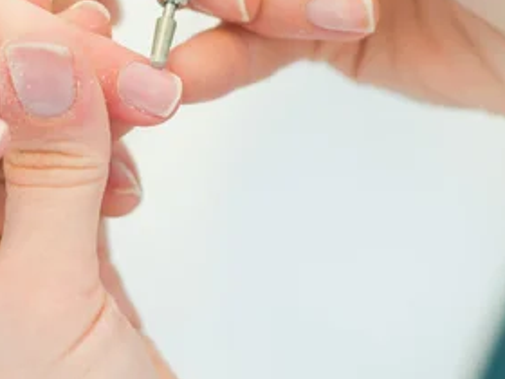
Between pixel [385, 60] and the drill bit at [163, 35], the greater distance from the camera belongs to pixel [385, 60].
The range from the camera to pixel [365, 363] is 33.6 centimeters.
In this image, the depth of pixel [91, 340] is roughly 25.5 centimeters.
From pixel [385, 60] to the drill bit at [163, 35] it is 8.0 centimeters.
Looking through the camera, pixel [385, 369] is about 33.6 centimeters away.
The distance separating pixel [385, 369] and pixel [91, 340] is roughly 10.3 centimeters.
